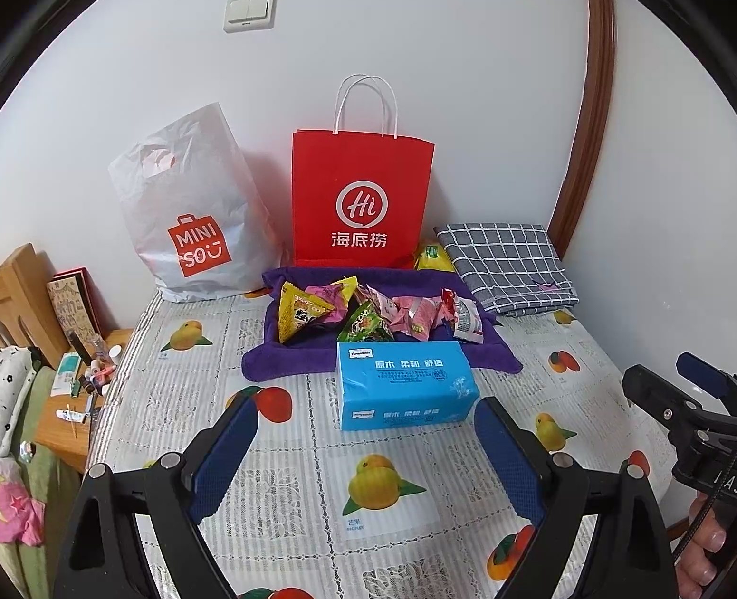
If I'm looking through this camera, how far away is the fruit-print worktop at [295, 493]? Approx. 23.4 cm.
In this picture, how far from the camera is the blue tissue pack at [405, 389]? Approx. 29.2 cm.
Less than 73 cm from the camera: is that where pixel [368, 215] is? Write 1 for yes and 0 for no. 1
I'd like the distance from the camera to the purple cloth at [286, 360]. Approx. 34.6 cm.
